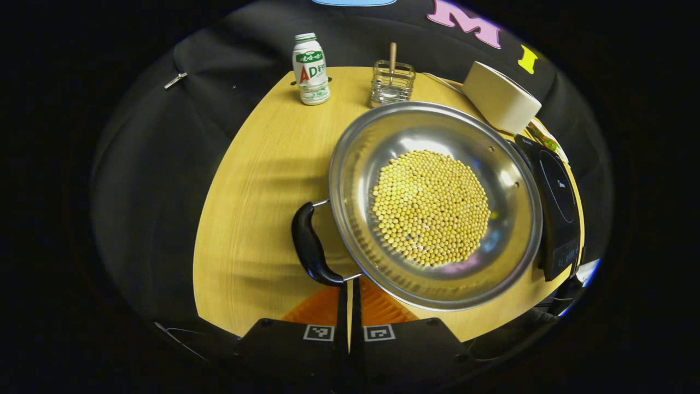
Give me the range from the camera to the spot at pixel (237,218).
Roughly 205 millimeters

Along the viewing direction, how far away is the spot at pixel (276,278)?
Roughly 177 millimeters

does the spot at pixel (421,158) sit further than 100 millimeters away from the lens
Yes

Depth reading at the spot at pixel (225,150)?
Roughly 538 millimeters

